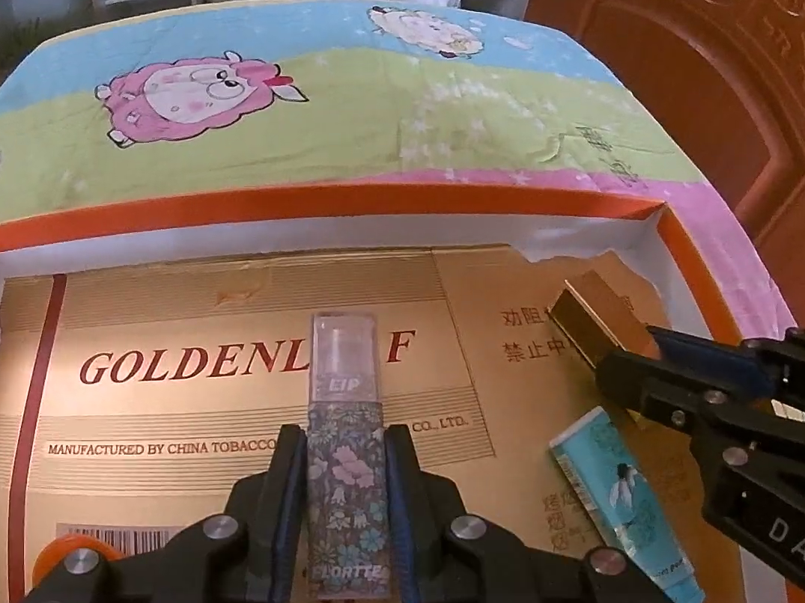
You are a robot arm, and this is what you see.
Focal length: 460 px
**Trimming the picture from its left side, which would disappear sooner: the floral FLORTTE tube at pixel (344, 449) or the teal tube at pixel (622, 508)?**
the floral FLORTTE tube

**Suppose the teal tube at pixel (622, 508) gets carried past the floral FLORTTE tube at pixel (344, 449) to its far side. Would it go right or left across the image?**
left

